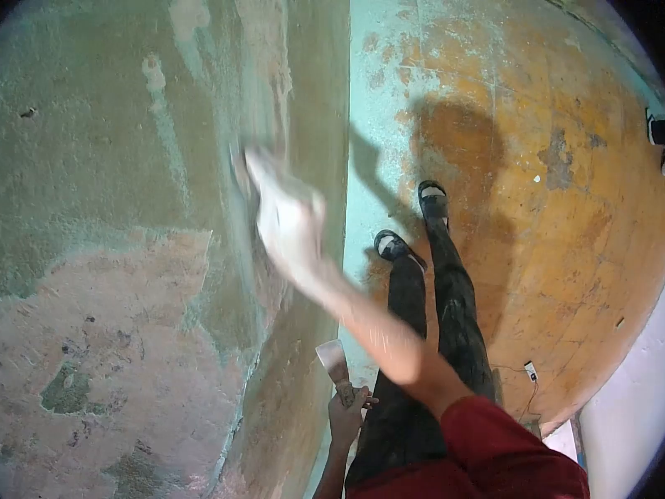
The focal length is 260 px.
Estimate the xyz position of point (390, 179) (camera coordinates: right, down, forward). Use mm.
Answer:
(233, -278, 969)

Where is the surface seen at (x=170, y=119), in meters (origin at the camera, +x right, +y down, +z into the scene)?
(-0.109, -0.092, 0.132)

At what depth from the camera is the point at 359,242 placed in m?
1.116

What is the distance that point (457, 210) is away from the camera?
3.168 feet

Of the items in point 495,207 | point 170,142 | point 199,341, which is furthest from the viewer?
point 495,207

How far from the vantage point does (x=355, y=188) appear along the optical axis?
1.030 metres

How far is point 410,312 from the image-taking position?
83.8 centimetres

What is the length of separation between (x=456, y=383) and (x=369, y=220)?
0.849 meters

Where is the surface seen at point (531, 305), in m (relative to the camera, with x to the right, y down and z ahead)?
(1.106, 0.284, 1.067)

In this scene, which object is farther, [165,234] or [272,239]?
[272,239]

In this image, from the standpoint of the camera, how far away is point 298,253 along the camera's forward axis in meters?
0.262

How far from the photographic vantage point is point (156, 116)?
11.9 centimetres

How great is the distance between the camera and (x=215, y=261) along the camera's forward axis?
8.61 inches

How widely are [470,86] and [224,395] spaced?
1.145 meters

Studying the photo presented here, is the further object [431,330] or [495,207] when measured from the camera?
[495,207]

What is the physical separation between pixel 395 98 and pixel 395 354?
0.896 meters

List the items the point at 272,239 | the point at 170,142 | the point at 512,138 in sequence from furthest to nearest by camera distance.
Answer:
the point at 512,138 > the point at 272,239 > the point at 170,142

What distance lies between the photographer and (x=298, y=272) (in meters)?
0.276

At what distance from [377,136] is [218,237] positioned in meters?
0.852

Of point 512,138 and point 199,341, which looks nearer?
point 199,341

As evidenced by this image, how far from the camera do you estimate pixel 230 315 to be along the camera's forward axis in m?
0.253

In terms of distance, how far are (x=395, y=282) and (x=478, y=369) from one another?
0.527 m

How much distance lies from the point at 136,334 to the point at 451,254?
2.510 feet
